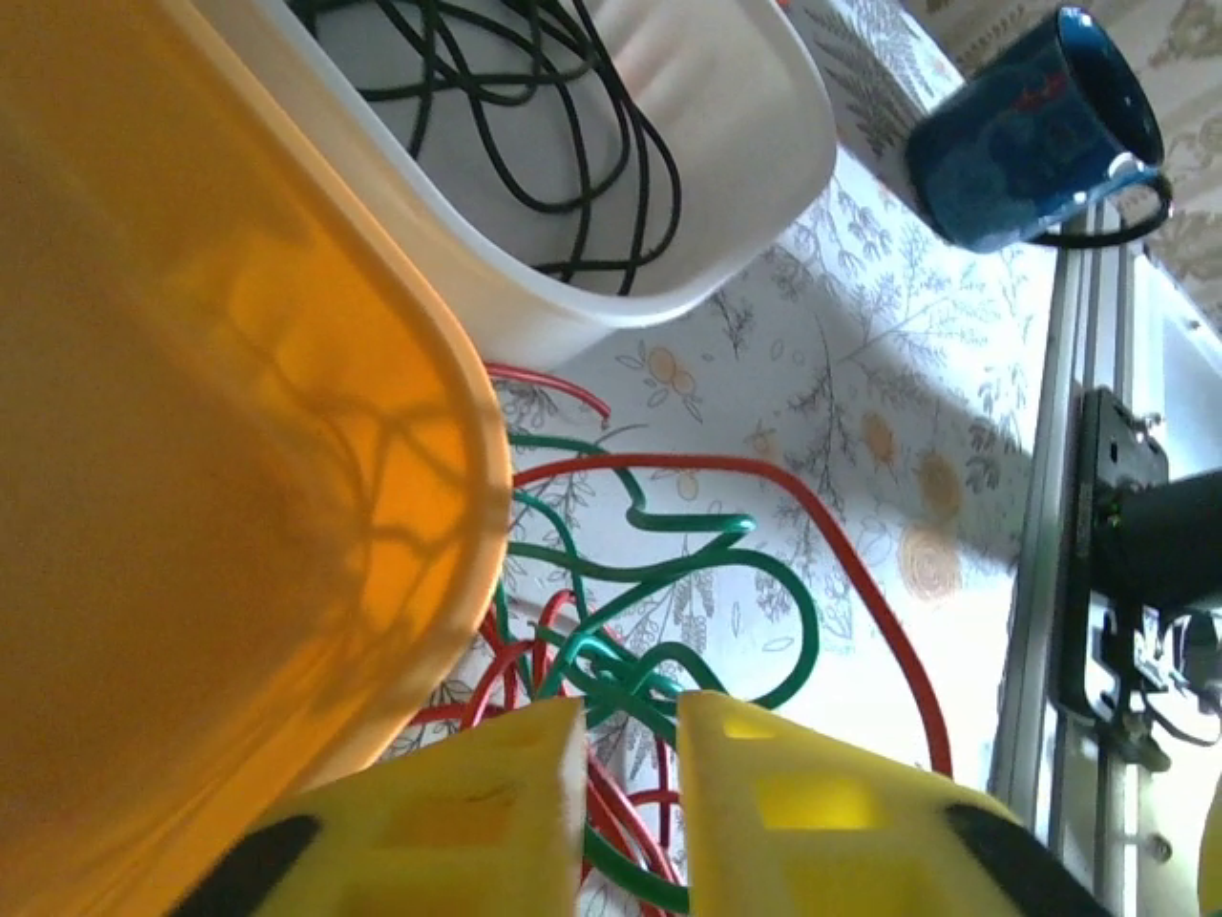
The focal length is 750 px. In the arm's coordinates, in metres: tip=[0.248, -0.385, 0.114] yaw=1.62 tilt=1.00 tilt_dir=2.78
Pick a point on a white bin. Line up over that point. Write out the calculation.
White bin: at (726, 115)
Where the gripper would land: (409, 761)
Offset right in the picture ~ 0.075 m
Offset up in the picture ~ 0.206 m
Picture right, in the arm's axes = (cos(yaw), sin(yaw)) = (cos(1.62), sin(1.62)) = (-0.049, 0.999)
Picture up, in the arm's axes = (-sin(yaw), cos(yaw)) = (-0.999, -0.049)
Move = offset right * picture right + offset up * picture up = 0.075 * (-0.049, 0.999) + 0.206 * (-0.999, -0.049) = (-0.209, 0.065) m
New position = tip + move = (0.248, -0.385) + (-0.209, 0.065) = (0.039, -0.320) m
Length of the move = sqrt((-0.209)**2 + 0.065**2) = 0.219 m
Already lined up (within 0.02 m)? 0.219 >= 0.02, so no
